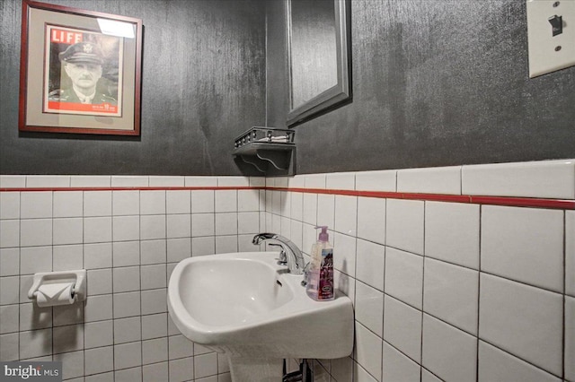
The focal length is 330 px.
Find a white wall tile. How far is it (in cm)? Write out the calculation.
Location: (522, 321)
Endpoints: (481, 282), (561, 360)
Span in pixels = √((561 − 481)² + (360 − 282)²) = 112 px
Physical span ≈ 15.6 cm
Distance = focal length × physical span ÷ span in pixels = 330 × 15.6 ÷ 112 = 46.0 cm
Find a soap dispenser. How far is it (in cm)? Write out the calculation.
Location: (321, 269)
Endpoints: (319, 300), (323, 226)
Span in pixels = √((323 − 319)² + (300 − 226)²) = 74 px
Physical span ≈ 17.4 cm
Distance = focal length × physical span ÷ span in pixels = 330 × 17.4 ÷ 74 = 77.6 cm
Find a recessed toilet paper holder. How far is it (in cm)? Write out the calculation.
Location: (61, 278)
Endpoints: (32, 282), (85, 282)
Span in pixels = 85 − 32 = 53 px
Physical span ≈ 18.1 cm
Distance = focal length × physical span ÷ span in pixels = 330 × 18.1 ÷ 53 = 112.7 cm
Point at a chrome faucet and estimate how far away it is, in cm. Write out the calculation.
Location: (287, 251)
Endpoints: (258, 233), (305, 266)
Span in pixels = √((305 − 258)² + (266 − 233)²) = 57 px
Physical span ≈ 16.6 cm
Distance = focal length × physical span ÷ span in pixels = 330 × 16.6 ÷ 57 = 96.1 cm
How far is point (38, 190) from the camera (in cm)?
111.8
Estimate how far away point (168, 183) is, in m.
1.270
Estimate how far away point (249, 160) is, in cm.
137.8
